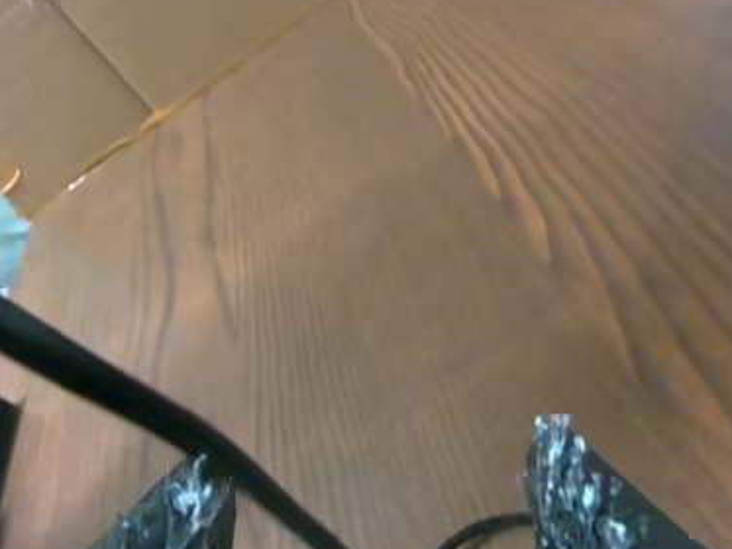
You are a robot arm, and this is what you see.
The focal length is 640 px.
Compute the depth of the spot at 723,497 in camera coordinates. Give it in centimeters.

21.0 centimeters.

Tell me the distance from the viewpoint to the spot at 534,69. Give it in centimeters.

42.5 centimeters.

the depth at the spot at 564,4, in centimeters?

45.9 centimeters.

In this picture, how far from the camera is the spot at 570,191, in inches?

13.2 inches.

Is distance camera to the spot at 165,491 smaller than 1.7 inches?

No.

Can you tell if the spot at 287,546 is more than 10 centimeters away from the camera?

Yes.

